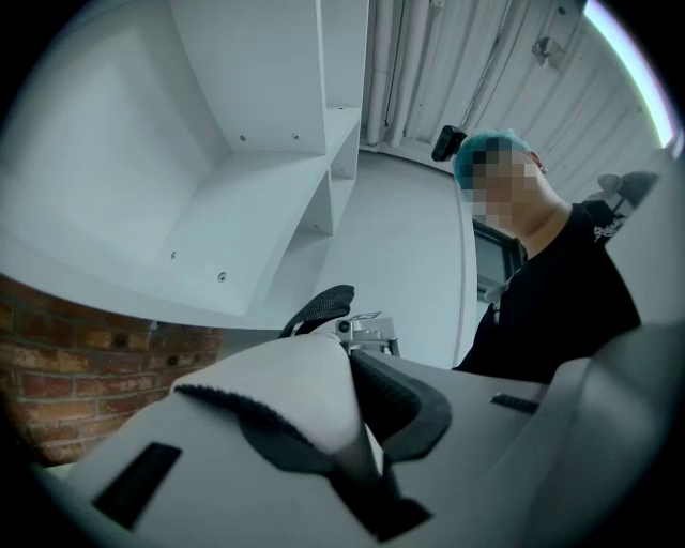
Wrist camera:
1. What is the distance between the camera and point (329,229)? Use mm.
~512 millimeters
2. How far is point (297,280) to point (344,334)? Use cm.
~30.9 centimeters
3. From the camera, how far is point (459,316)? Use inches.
~30.9 inches
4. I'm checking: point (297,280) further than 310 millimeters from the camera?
Yes
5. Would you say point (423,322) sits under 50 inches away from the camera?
Yes
